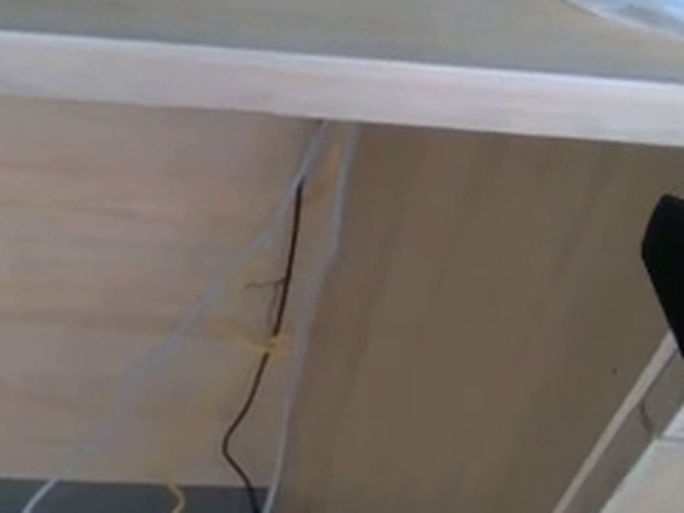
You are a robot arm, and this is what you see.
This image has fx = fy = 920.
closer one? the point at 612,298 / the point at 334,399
the point at 612,298
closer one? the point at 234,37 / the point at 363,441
the point at 234,37
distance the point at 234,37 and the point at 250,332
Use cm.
77.2 centimetres
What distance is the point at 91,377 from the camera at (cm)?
102.3 centimetres
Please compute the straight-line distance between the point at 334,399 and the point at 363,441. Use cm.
9.6 centimetres
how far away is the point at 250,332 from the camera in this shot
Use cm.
98.7 centimetres
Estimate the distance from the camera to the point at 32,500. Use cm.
110.5 centimetres
